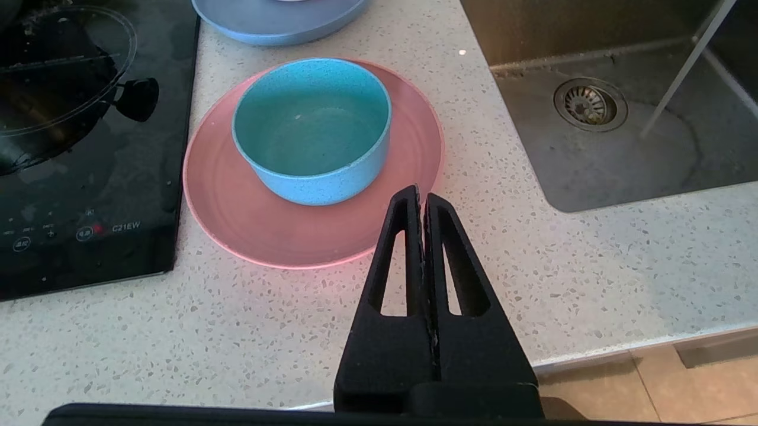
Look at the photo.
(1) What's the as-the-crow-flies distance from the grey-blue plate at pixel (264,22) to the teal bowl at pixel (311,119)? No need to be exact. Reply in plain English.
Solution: From the grey-blue plate at pixel (264,22) to the teal bowl at pixel (311,119) it is 14 cm.
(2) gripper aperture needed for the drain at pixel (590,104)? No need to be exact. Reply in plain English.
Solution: In reality, the drain at pixel (590,104) is 10 cm wide.
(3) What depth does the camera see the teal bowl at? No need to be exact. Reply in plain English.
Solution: Along the camera's viewing axis, the teal bowl is 27 cm out.
